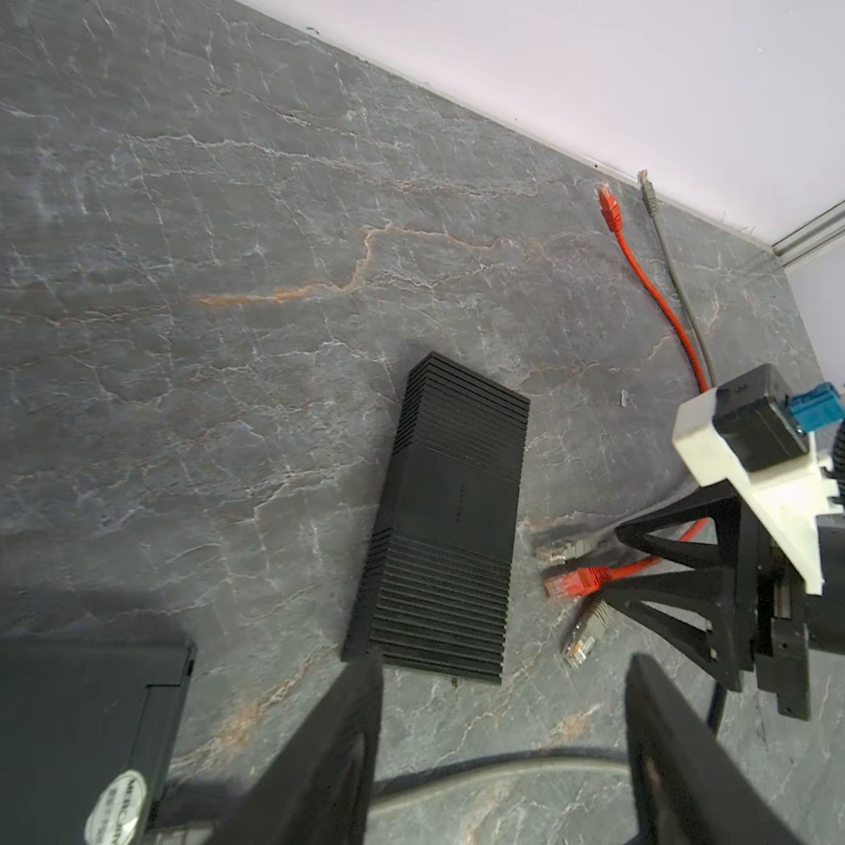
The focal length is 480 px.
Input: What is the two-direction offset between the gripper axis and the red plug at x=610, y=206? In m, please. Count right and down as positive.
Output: +0.102, -0.055
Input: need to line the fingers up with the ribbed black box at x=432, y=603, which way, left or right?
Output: left
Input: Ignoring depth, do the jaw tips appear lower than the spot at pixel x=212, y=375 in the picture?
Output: Yep.
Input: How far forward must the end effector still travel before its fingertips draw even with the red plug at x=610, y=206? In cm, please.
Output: 36.7
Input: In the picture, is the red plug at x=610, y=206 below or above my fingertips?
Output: Above.
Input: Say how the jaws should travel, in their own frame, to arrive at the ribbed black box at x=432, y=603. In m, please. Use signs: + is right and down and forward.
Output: -0.025, +0.074, +0.091
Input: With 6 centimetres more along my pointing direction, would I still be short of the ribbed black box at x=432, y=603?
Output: Yep.
